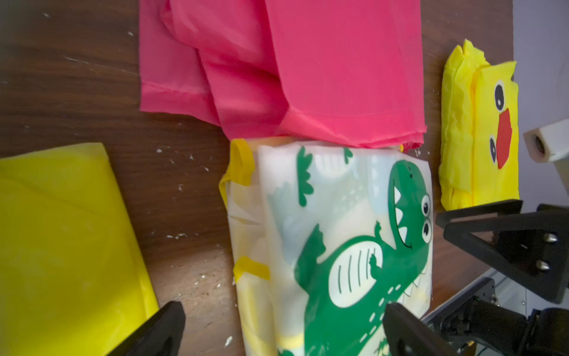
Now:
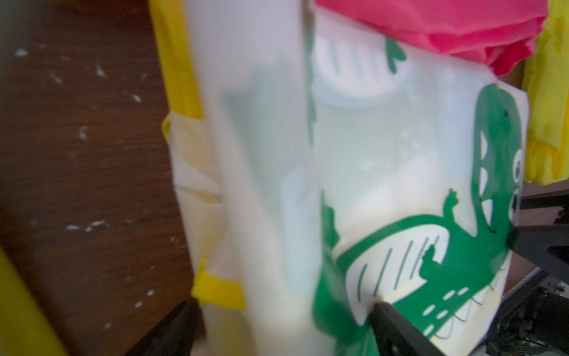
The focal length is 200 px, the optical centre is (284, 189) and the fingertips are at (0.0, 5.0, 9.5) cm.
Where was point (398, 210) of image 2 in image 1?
[350, 233]
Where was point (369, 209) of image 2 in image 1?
[337, 233]
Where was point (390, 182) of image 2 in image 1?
[345, 218]
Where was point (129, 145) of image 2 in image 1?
[201, 193]
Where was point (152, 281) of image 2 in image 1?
[205, 269]
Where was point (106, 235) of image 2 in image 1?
[185, 241]
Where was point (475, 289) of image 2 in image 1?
[405, 285]
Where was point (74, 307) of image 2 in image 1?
[164, 281]
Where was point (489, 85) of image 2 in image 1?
[399, 161]
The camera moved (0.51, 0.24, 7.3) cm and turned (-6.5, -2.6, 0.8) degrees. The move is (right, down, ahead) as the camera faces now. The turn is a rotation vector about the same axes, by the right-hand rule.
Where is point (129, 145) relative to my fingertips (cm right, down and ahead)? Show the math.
In image 1: (201, 193)
Lens distortion: small
Without the rotation = (201, 193) rotated by (6.5, 2.6, -0.8) degrees = (211, 171)
Shift in x = 211 − 129 = 82 px
Pixels from centre = 211 − 284 = -73 px
Depth = (focal length × move right − pixels from centre × move ahead) / shift = (200 × 0.51 − (-73) × 7.3) / 82 = (102 − (-532.9)) / 82 = 634.9 / 82 = 7.7 cm
Right of the camera = (x − centre x) × depth / focal length = (129 − 284) × 7.7 / 200 = -6.0 cm
Down from the camera = (y − centre y) × depth / focal length = (145 − 189) × 7.7 / 200 = -1.7 cm
From the fingertips = (right, down, depth) − fingertips = (-6.0, -1.7, 7.7) − (0.0, 5.0, 9.5) = (-6.0, -6.7, -1.8) cm
Would closing now pinch that exact spot? no
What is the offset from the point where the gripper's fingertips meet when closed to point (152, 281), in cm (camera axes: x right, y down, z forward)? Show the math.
In image 1: (205, 269)
Lens distortion: small
Without the rotation = (205, 269) rotated by (6.5, 2.6, -0.8) degrees = (219, 244)
Shift in x = 219 − 152 = 67 px
Pixels from centre = 219 − 284 = -65 px
Depth = (focal length × move right − pixels from centre × move ahead) / shift = (200 × 0.51 − (-65) × 7.3) / 67 = (102 − (-474.5)) / 67 = 576.5 / 67 = 8.6 cm
Right of the camera ≈ -5.7 cm
Down from the camera ≈ 3.7 cm
From the fingertips = (right, down, depth) − fingertips = (-5.7, 3.7, 8.6) − (0.0, 5.0, 9.5) = (-5.7, -1.3, -0.9) cm
Would closing now pinch that exact spot? no
